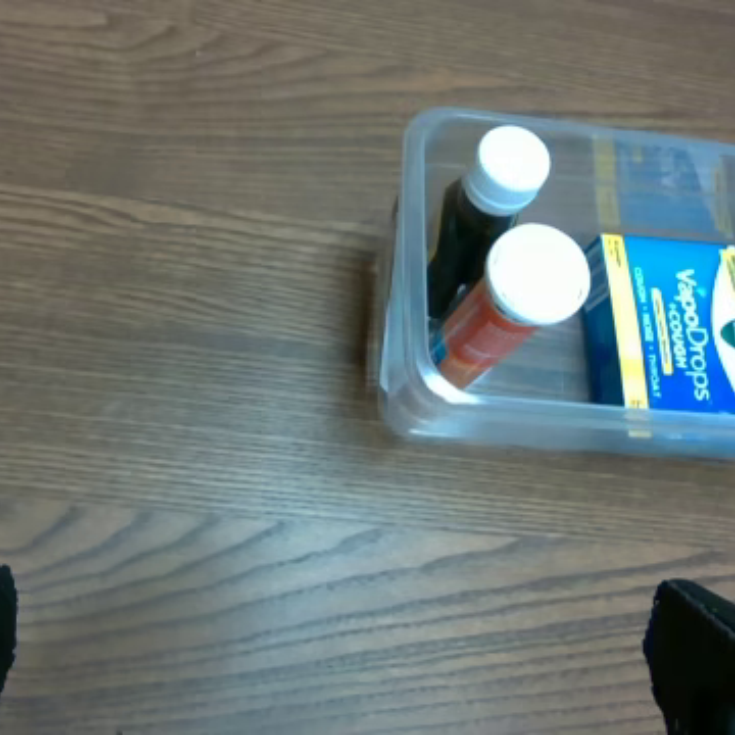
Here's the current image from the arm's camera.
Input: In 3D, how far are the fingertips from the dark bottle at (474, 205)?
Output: It's 210 millimetres.
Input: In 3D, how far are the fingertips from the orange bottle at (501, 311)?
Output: It's 143 millimetres.
